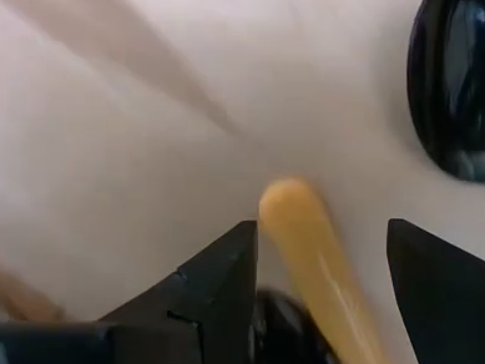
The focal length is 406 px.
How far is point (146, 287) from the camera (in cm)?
13.9
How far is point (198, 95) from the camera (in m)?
0.125
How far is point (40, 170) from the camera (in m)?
0.133
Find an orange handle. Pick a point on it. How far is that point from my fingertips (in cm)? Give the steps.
Where the fingertips would meet: pixel (326, 239), depth ≈ 11.0 cm
Orange handle: pixel (312, 271), depth ≈ 13.1 cm
Forward = object depth - fingertip depth = 13.1 - 11.0 = 2.1 cm
Right of the fingertips ≈ -0.3 cm
Down from the fingertips ≈ 1.4 cm
Straight-line distance = √(forward² + right² + down²) = √(2.1² + (-0.3)² + 1.4²) = 2.5 cm
